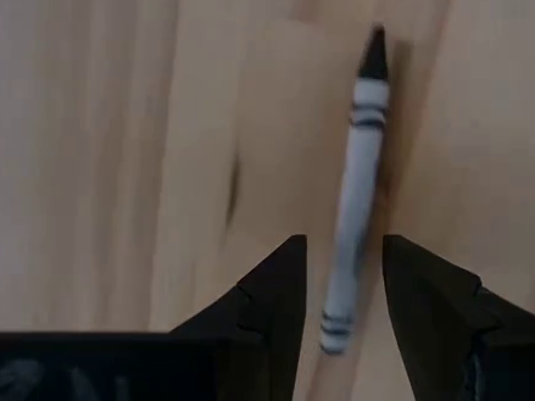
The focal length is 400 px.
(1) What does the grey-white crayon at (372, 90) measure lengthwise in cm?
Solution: 9.6 cm
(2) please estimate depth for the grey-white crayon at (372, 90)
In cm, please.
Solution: 10.4 cm
